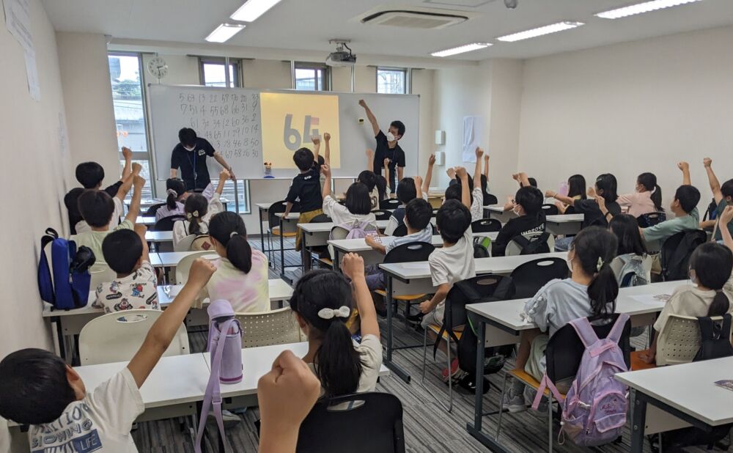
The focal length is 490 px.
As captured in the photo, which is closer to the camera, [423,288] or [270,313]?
[270,313]

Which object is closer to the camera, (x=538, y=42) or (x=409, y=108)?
(x=538, y=42)

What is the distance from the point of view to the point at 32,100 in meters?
3.35

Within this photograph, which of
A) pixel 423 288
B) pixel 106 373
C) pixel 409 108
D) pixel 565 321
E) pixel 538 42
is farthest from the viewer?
pixel 409 108

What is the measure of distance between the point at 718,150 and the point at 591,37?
2.10m

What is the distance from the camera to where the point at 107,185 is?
637 centimetres

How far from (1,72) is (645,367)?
360cm

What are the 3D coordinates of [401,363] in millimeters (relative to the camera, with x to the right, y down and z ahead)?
(261, 1029, 3672)

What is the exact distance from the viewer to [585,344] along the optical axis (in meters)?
2.17

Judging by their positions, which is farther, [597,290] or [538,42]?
[538,42]

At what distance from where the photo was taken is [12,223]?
2.24 m

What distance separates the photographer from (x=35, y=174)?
3.09m

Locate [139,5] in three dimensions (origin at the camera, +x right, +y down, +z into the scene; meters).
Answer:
(-2.18, -2.13, 4.72)

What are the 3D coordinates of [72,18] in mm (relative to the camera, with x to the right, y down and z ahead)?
(-3134, -2219, 5238)

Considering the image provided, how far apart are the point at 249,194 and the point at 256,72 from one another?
2.10 meters

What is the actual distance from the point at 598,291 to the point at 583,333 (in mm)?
204

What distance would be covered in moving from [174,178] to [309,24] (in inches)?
100

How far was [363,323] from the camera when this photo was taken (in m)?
1.63

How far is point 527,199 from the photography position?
412 cm

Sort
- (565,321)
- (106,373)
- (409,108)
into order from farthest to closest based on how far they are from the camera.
(409,108) → (565,321) → (106,373)

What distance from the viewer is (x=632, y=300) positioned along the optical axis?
9.12 feet

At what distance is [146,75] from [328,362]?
7891 mm

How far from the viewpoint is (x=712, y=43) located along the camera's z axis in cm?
586
